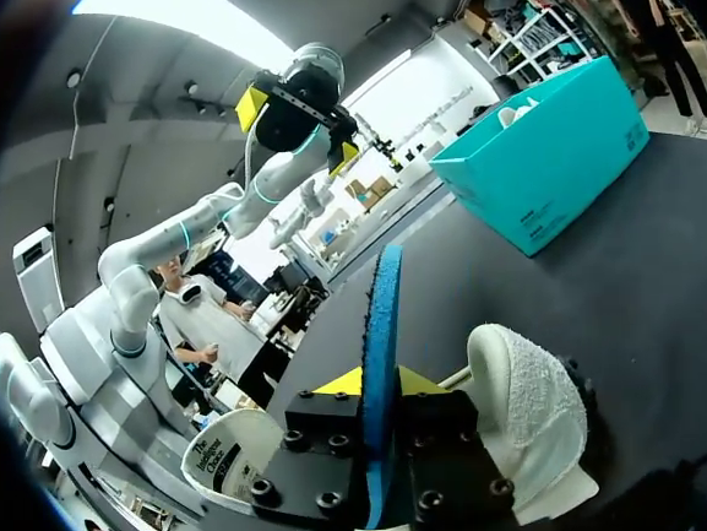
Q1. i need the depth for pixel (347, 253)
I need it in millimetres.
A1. 1631 mm

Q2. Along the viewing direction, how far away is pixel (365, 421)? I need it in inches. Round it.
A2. 3 in

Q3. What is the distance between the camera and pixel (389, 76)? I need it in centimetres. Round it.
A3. 367 cm

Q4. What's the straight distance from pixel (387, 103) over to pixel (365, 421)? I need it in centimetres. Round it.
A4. 480 cm

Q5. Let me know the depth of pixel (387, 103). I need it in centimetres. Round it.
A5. 386 cm

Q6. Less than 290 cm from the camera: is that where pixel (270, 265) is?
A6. no

